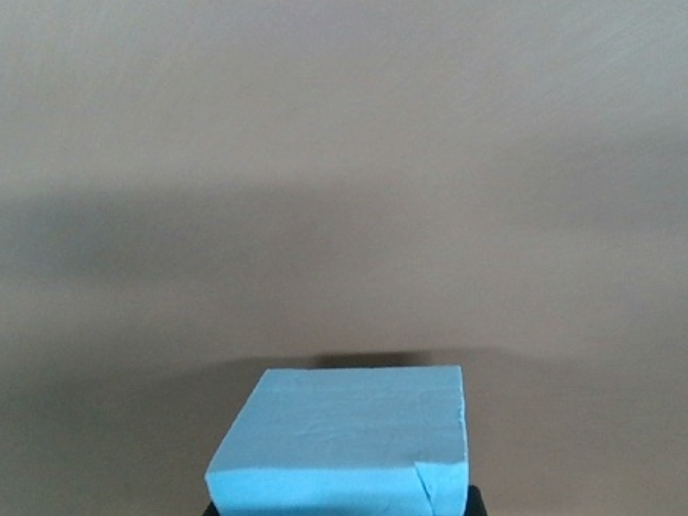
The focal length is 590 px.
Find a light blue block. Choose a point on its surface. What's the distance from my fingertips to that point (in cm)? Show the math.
Where the fingertips would meet: pixel (348, 513), depth ≈ 16.4 cm
Light blue block: pixel (338, 472), depth ≈ 13.1 cm
Ahead = object depth - fingertip depth = 13.1 - 16.4 = -3.3 cm
Right of the fingertips ≈ 0.0 cm
Down from the fingertips ≈ -2.1 cm
Total distance = √(ahead² + right² + down²) = √((-3.3)² + 0.0² + (-2.1)²) = 3.9 cm
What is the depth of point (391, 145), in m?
0.186
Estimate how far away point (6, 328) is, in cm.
20.7
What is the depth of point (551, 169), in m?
0.186
